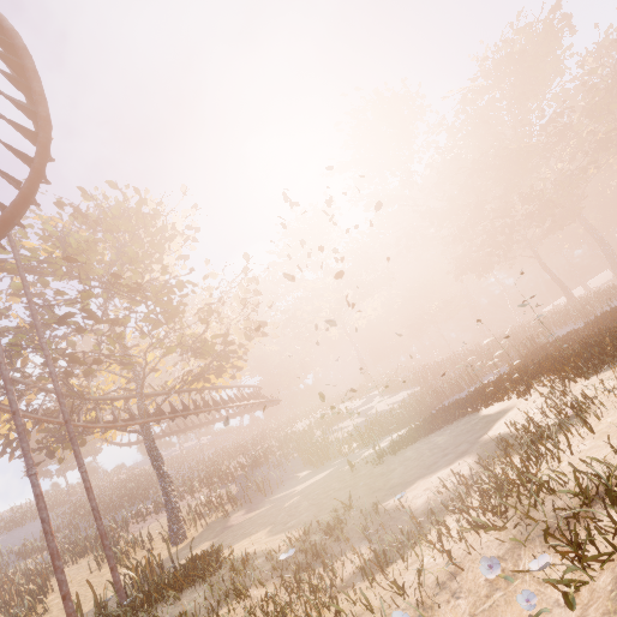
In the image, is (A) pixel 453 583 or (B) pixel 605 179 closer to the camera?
(A) pixel 453 583

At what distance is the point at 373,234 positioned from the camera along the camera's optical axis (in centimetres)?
5615

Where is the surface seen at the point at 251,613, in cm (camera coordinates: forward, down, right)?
(577, 471, -86)

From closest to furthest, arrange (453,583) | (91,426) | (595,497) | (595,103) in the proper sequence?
(595,497)
(453,583)
(91,426)
(595,103)

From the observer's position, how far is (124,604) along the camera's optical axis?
8.36 metres

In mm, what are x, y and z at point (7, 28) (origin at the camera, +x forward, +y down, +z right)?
(13503, -9145, -9795)

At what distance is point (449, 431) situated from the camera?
11.1m

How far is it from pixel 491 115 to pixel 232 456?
53638mm

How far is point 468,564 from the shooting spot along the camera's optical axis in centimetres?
401

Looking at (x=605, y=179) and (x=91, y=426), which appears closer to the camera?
(x=91, y=426)

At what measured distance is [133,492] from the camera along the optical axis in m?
39.9

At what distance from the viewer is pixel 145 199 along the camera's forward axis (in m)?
21.7

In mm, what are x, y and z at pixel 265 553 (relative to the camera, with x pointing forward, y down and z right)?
(8715, 5696, -962)

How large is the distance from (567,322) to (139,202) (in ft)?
120

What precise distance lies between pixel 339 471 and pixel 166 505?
970cm

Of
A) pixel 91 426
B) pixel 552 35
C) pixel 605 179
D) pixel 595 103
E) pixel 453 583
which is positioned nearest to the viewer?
pixel 453 583

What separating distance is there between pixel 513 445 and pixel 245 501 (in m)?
17.8

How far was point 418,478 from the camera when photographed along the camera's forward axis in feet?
28.8

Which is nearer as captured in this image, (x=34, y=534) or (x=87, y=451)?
(x=34, y=534)

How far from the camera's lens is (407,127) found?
55276 mm

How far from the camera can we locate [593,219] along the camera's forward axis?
6323 centimetres

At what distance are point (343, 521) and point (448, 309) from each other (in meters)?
52.1

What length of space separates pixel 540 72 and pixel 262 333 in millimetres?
50146
